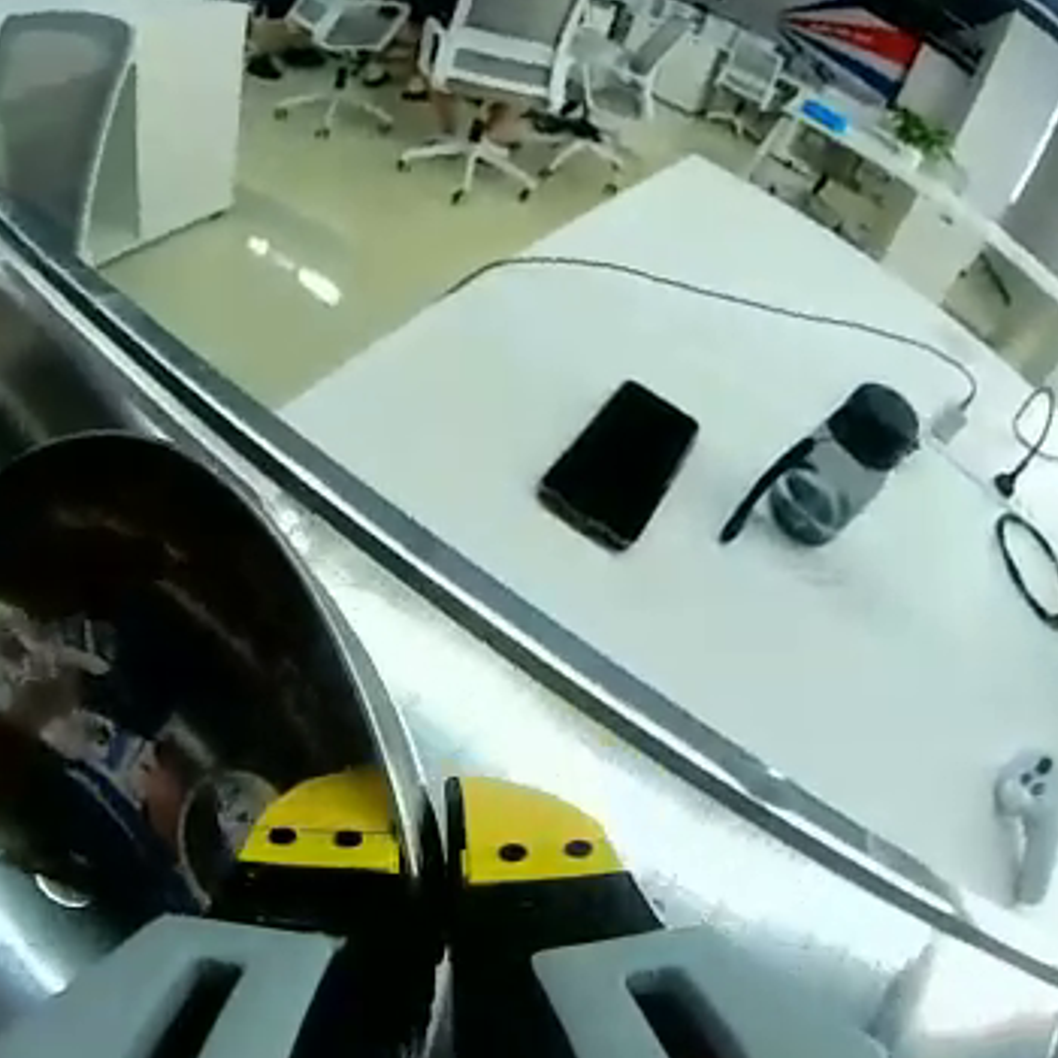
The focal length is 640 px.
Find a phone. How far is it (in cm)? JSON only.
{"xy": [609, 482], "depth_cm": 43.7}
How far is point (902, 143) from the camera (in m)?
2.78
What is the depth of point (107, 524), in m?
0.15
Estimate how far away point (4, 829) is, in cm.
13.1
